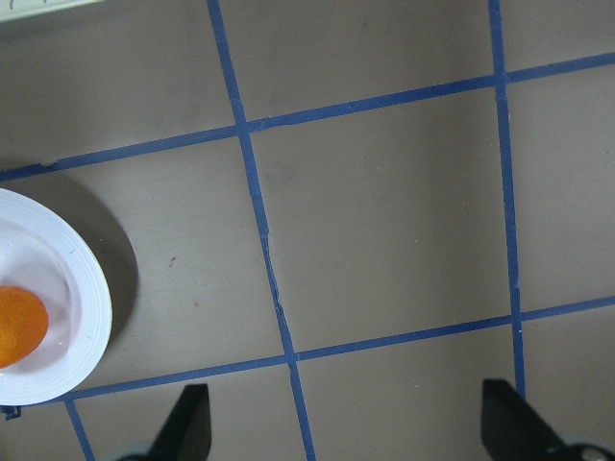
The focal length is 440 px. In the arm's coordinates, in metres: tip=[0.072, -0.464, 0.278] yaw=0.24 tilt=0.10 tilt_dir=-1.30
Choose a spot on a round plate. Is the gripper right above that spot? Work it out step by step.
Round plate: at (45, 258)
Going straight down, the gripper lands at: (321, 234)
Offset right in the image ≈ -0.266 m
Offset up in the image ≈ -0.016 m
Image right, in the arm's axes = (cos(yaw), sin(yaw)) = (cos(0.24), sin(0.24)) = (0.971, 0.238)
Image up, in the arm's axes = (-sin(yaw), cos(yaw)) = (-0.238, 0.971)
Move = offset right × image right + offset up × image up = -0.266 × (0.971, 0.238) + (-0.016) × (-0.238, 0.971) = (-0.254, -0.079) m
New position = tip + move = (0.072, -0.464) + (-0.254, -0.079) = (-0.182, -0.543) m
Length of the move = √((-0.254)² + (-0.079)²) = 0.266 m
Lined up (within 0.02 m)? 0.266 ≥ 0.02, so no
